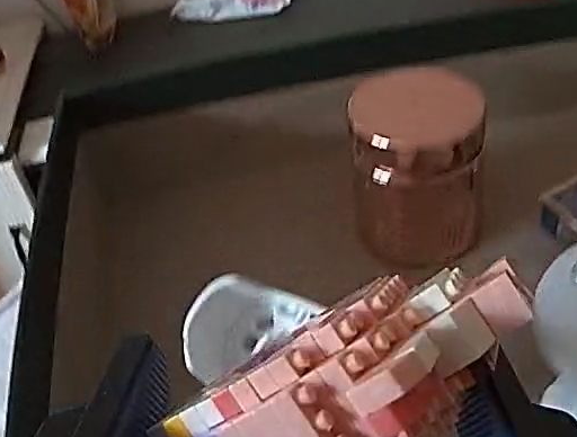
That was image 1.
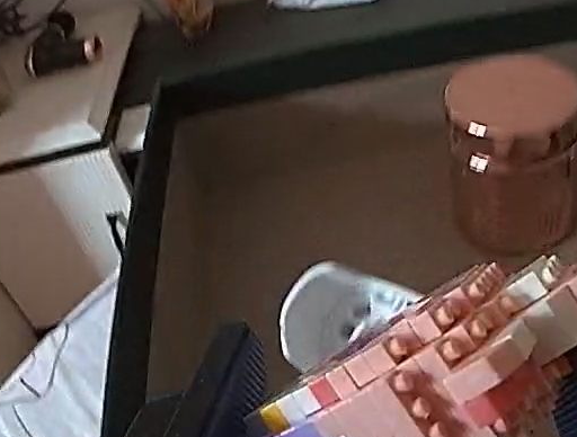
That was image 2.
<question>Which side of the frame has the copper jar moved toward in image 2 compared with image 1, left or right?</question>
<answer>right</answer>
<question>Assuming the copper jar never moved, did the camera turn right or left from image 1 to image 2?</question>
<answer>left</answer>
